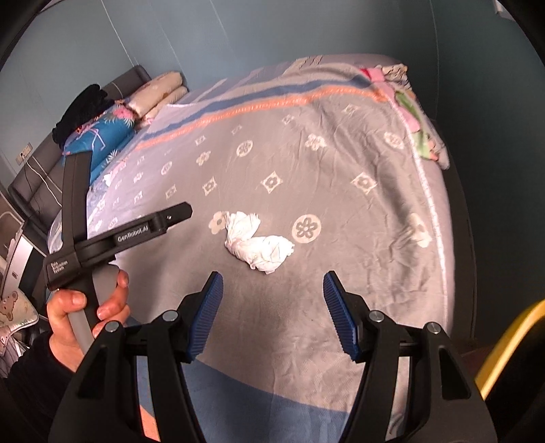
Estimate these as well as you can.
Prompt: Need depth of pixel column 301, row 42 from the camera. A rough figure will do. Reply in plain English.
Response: 1024 millimetres.

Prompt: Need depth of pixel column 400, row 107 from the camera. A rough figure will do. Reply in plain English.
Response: 383 millimetres.

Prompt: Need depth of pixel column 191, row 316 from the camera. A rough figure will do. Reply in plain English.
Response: 78 millimetres.

